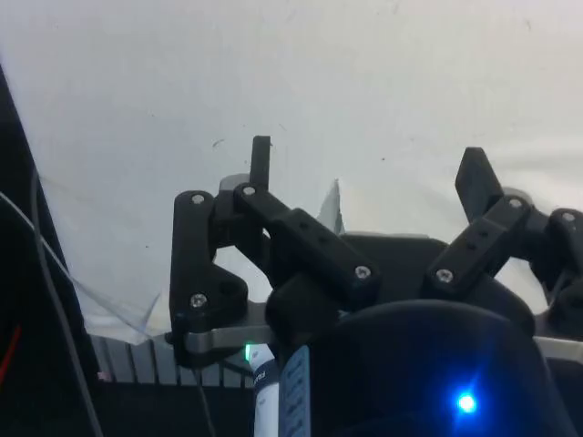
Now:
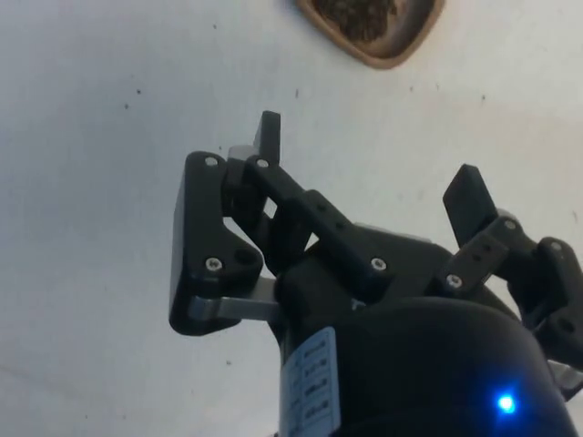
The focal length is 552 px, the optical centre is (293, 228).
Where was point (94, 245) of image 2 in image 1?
[143, 76]
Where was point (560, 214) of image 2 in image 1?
[519, 21]
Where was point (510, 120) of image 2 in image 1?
out of view
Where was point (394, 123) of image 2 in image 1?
out of view
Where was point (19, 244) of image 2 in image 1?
[87, 78]
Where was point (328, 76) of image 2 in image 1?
out of view
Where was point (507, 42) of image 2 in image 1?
out of view
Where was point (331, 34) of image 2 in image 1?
out of view
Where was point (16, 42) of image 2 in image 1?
out of view
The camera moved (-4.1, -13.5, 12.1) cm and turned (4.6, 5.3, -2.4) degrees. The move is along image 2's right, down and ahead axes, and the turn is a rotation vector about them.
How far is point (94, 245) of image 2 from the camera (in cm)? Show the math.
In image 1: (143, 76)
Lens distortion: small
Corrected for the turn = (143, 76) rotated by (-4.6, -5.3, 2.4) degrees = (96, 112)
Parallax in y = 112 - 245 = -133 px
Pixels from centre = 112 - 228 = -116 px
Depth = (focal length · move down - pixels from centre · move ahead) / parallax = (552 · (-13.5) - (-116) · 12.1) / (-133) = (-7452 - (-1403.6)) / (-133) = -6048.4 / (-133) = 45.5 cm
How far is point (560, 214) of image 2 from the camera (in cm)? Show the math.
In image 1: (519, 21)
Lens distortion: small
Corrected for the turn = (519, 21) rotated by (-4.6, -5.3, 2.4) degrees = (464, 84)
Parallax in y = 84 - 214 = -130 px
Pixels from centre = 84 - 228 = -144 px
Depth = (focal length · move down - pixels from centre · move ahead) / parallax = (552 · (-13.5) - (-144) · 12.1) / (-130) = (-7452 - (-1742.4)) / (-130) = -5709.6 / (-130) = 43.9 cm
